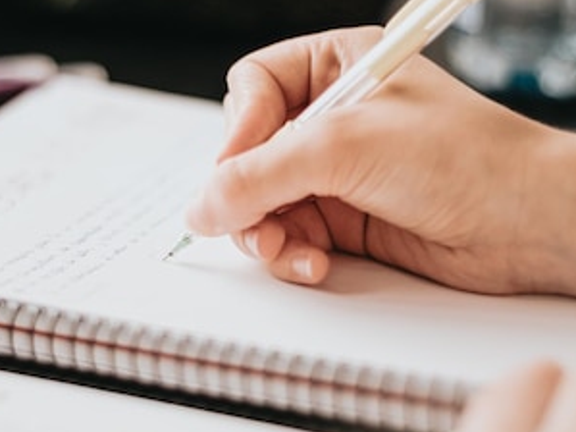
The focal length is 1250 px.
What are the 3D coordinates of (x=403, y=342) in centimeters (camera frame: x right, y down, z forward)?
(4, 5, 49)

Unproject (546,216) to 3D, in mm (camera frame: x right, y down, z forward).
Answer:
(111, 0, 552)

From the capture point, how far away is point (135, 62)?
91 cm

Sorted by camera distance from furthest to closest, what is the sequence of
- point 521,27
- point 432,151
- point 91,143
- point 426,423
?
point 521,27 > point 91,143 > point 432,151 > point 426,423

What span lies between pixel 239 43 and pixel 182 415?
0.53 metres

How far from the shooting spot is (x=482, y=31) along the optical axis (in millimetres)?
922

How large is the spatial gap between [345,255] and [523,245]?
0.08m

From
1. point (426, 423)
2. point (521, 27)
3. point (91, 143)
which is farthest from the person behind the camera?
point (521, 27)

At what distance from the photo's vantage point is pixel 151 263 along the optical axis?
54 centimetres

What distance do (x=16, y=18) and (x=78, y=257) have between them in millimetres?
503

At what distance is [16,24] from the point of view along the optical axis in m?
1.00

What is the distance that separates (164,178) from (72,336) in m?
0.19

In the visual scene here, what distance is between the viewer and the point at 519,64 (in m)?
0.90

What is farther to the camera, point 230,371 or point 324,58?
point 324,58

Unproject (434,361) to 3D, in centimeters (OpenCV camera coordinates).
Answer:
(6, 6, 48)

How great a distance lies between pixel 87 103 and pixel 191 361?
1.09 feet

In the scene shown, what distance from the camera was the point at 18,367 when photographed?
1.62ft

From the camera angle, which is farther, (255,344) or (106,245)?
(106,245)

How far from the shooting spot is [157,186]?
2.10ft

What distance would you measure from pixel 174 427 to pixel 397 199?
153 millimetres

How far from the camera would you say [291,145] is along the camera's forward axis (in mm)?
536

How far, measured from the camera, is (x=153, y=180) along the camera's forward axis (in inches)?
25.5

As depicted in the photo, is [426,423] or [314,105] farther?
[314,105]
